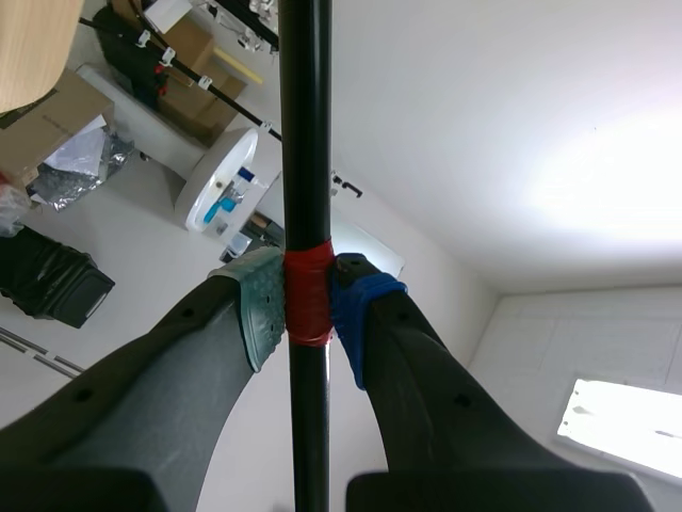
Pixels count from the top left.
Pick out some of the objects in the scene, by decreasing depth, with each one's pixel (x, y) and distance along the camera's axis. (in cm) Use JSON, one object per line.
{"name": "cardboard box", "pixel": [199, 114], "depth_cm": 207.9}
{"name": "cardboard box", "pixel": [193, 46], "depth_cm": 184.6}
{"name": "clear plastic bag", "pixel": [58, 189], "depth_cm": 164.7}
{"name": "white ceiling light", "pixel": [643, 427], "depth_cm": 150.5}
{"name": "clear plastic bag", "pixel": [14, 202], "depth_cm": 148.4}
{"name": "cardboard box", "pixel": [29, 134], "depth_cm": 147.0}
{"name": "white ceiling light", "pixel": [621, 179], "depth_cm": 146.8}

